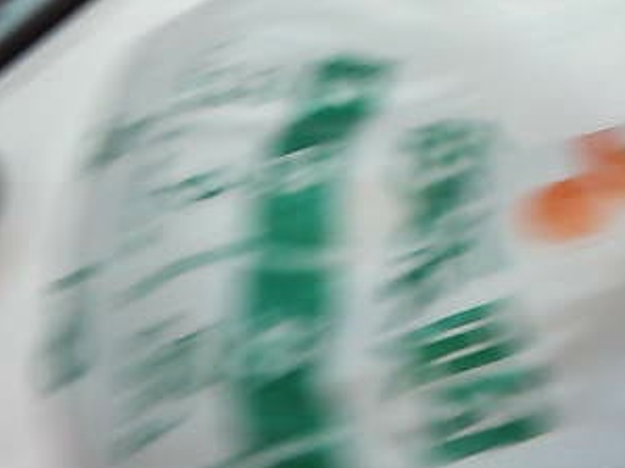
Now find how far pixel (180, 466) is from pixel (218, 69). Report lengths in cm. 11.4 cm.
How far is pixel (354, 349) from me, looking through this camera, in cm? 19.7 cm.
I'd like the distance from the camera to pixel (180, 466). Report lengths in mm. 215 mm.
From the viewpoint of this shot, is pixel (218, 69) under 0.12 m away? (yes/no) No.
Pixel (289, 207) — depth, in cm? 22.8 cm.
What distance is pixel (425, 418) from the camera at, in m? 0.184 m.
